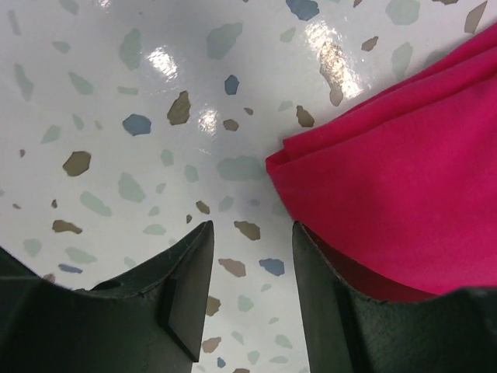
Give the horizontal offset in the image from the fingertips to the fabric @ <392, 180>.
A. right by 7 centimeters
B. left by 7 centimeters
A
